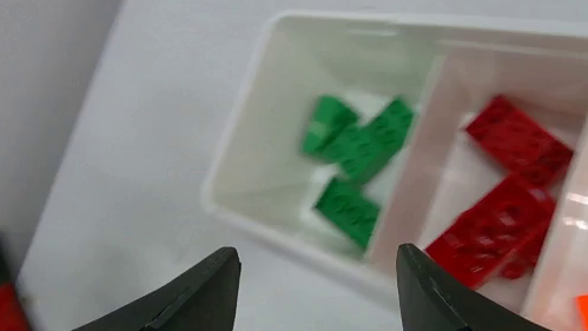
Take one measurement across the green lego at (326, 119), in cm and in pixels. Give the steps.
Real size ~ 4.5 cm
Edges: (301, 148), (342, 103)
Size in the image = sqrt((342 - 301)**2 + (148 - 103)**2) = 61 px
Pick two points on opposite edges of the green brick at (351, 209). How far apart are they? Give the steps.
Real size ~ 2.9 cm
Edges: (338, 226), (363, 196)
Size in the image = sqrt((363 - 338)**2 + (226 - 196)**2) = 39 px
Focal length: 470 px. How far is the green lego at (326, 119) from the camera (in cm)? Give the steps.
Distance from the camera = focal length * real size / size in the image = 470 * 4.5 / 61 = 34.7 cm
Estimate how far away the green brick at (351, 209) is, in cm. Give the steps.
Distance from the camera = focal length * real size / size in the image = 470 * 2.9 / 39 = 34.9 cm
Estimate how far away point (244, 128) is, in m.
0.313
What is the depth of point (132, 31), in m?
0.581
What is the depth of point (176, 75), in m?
0.512
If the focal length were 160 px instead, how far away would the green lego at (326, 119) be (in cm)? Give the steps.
Distance from the camera = focal length * real size / size in the image = 160 * 4.5 / 61 = 11.8 cm
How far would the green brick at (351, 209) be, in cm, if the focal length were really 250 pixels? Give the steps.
Distance from the camera = focal length * real size / size in the image = 250 * 2.9 / 39 = 18.6 cm
